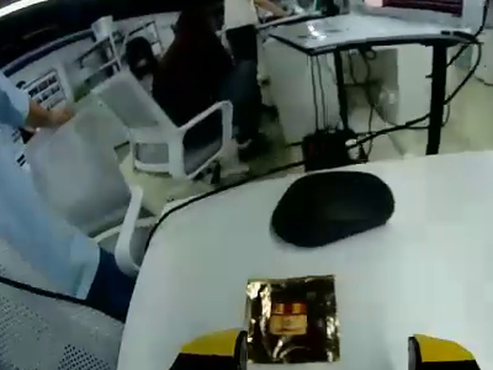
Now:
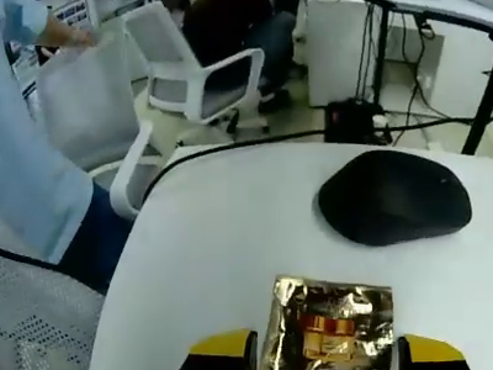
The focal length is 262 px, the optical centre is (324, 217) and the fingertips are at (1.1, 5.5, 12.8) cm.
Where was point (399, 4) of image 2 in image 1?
[316, 47]
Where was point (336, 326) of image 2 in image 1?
[292, 308]
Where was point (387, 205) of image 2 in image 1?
[323, 213]
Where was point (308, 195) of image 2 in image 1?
[266, 219]
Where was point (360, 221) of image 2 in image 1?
[301, 230]
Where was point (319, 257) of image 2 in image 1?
[277, 262]
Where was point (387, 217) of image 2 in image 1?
[322, 223]
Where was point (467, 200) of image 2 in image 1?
[390, 195]
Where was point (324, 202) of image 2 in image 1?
[275, 222]
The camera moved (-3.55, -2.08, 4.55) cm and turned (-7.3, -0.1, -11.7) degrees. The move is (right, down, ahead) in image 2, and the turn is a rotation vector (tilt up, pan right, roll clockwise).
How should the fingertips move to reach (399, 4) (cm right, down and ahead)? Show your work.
Match in image 1: (316, 47)
Lens distortion: too large to triangulate
Estimated depth ~ 17.0 cm
Right of the camera ~ 6.8 cm
Down from the camera ~ -19.2 cm
Offset = (right, down, depth) - fingertips = (6.8, -19.2, 17.0) - (1.1, 5.5, 12.8) = (5.7, -24.7, 4.2) cm
Would closing now pinch that exact spot? no
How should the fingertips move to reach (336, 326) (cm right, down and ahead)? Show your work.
Match in image 1: (292, 308)
Lens distortion: small
With the camera's turn undone = (292, 308) rotated by (7.3, 0.1, 11.7) degrees = (280, 264)
Parallax in y = 264 - 326 = -62 px
Pixels from centre = 264 - 217 = 47 px
Depth = (focal length * move down - pixels from centre * move ahead) / parallax = (262 * (-2.08) - 47 * 4.55) / (-62) = (-544.96 - 213.85) / (-62) = -758.81 / (-62) = 12.2 cm
Right of the camera ~ 0.6 cm
Down from the camera ~ 5.4 cm
Offset = (right, down, depth) - fingertips = (0.6, 5.4, 12.2) - (1.1, 5.5, 12.8) = (-0.5, -0.1, -0.6) cm
Would closing now pinch that exact spot? yes
